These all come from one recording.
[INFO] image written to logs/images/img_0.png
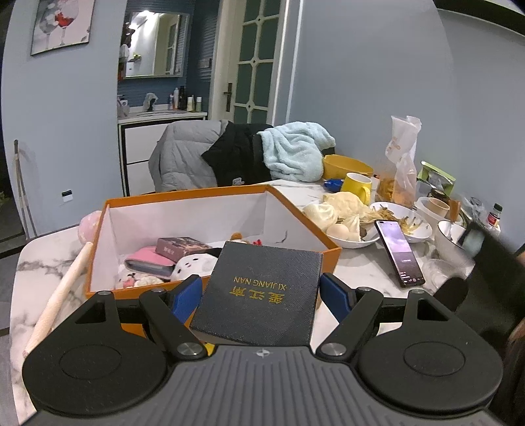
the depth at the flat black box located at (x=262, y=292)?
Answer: ~4.8 in
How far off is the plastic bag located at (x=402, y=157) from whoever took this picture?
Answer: ~21.7 in
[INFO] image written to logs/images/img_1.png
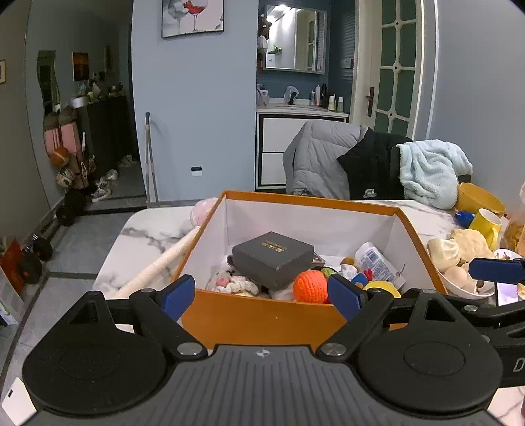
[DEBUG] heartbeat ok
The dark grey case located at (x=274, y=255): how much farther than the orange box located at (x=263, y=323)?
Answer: ~2.1 in
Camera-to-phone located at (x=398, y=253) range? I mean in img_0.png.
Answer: ~16.3 in
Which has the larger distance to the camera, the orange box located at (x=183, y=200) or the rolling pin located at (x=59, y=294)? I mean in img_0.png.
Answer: The orange box
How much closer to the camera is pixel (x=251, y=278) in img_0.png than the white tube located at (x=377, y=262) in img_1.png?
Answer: 8.1 in
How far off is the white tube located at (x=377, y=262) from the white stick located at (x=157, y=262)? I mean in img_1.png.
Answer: ~12.8 in
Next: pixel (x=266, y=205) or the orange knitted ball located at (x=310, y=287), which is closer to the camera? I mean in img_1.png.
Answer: The orange knitted ball located at (x=310, y=287)
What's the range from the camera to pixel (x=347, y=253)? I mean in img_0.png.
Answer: ~17.9 in
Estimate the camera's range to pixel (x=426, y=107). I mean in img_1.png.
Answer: ~36.3 in
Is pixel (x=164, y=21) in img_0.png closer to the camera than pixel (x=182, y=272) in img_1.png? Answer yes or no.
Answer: No
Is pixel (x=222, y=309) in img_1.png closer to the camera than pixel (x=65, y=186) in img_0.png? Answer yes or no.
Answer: Yes
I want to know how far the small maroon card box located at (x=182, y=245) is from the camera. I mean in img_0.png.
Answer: ~13.4 in
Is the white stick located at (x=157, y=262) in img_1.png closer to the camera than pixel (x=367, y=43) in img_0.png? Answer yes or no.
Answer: Yes
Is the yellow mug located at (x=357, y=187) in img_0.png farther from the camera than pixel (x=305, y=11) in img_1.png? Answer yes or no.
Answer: No
